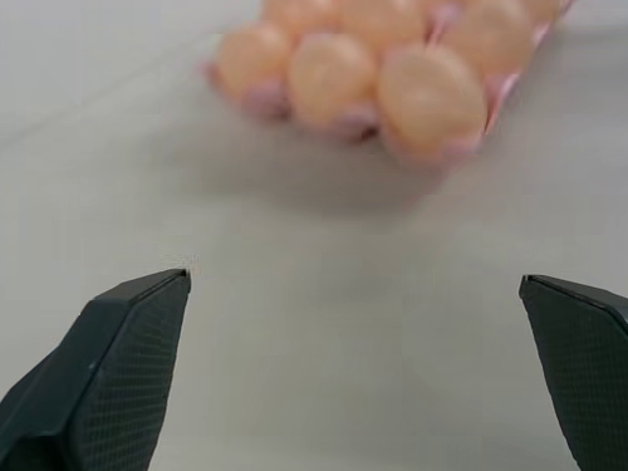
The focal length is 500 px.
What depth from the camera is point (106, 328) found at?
0.227 ft

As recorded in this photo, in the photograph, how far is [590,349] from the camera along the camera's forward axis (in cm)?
7.7

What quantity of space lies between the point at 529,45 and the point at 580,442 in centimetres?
18.0

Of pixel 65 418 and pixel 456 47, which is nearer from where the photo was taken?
pixel 65 418

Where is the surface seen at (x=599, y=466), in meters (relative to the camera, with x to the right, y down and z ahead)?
(0.044, 0.035, 0.073)

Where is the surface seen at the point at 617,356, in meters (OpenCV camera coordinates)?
(0.044, 0.017, 0.070)

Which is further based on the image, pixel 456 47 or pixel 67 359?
pixel 456 47

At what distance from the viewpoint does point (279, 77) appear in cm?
21.7

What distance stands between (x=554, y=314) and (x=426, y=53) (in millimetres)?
137

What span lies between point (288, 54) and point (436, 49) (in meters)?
0.065

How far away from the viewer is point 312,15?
0.751 feet

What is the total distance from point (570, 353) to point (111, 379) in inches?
2.88

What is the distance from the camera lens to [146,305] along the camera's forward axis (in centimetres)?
7.8

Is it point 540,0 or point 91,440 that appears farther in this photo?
point 540,0

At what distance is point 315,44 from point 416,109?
49mm

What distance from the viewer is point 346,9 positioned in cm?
22.6

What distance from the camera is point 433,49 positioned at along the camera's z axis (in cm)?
19.7

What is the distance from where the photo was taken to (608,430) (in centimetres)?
7.1

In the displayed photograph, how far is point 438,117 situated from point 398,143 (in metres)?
0.022

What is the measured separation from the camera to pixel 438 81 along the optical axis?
7.54 inches

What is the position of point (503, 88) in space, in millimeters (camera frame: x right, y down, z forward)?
(77, -60, 201)
